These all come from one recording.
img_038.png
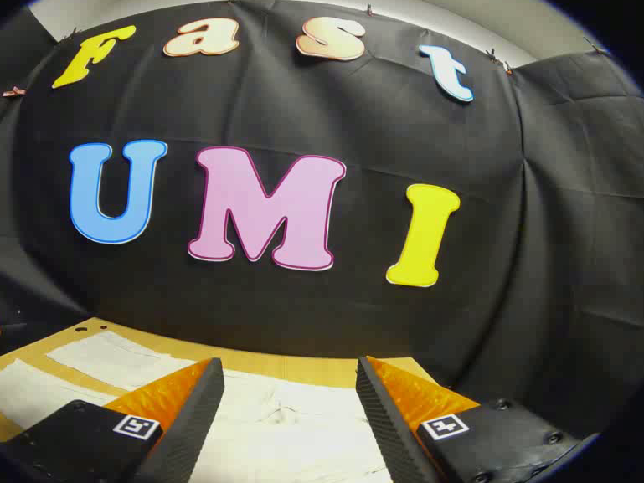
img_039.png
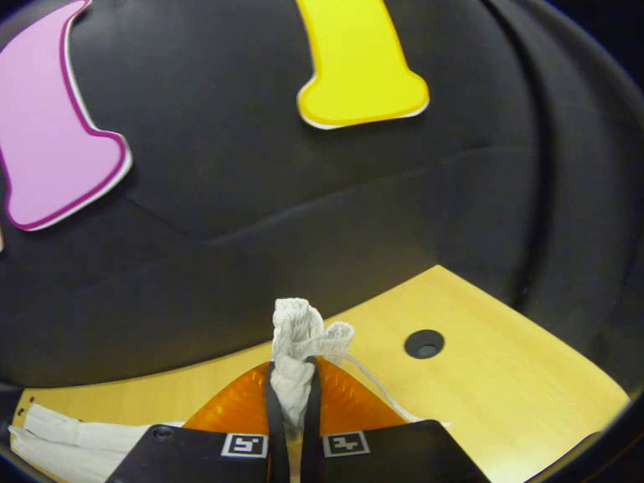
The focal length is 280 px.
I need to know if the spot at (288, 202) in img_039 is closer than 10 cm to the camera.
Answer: no
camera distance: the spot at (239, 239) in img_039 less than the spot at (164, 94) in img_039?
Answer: no
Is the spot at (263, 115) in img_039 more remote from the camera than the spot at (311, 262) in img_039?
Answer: no
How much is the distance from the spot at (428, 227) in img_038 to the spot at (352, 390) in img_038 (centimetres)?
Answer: Just about 51.1 cm.
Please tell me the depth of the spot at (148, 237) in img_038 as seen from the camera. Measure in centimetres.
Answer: Maybe 54.0 cm.
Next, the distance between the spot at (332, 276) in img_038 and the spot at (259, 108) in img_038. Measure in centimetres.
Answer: I get 49.8 cm.
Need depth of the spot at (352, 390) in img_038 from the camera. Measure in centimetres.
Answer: Looks like 54.6 cm.
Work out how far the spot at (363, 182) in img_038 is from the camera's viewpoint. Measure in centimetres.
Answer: Looks like 62.6 cm.
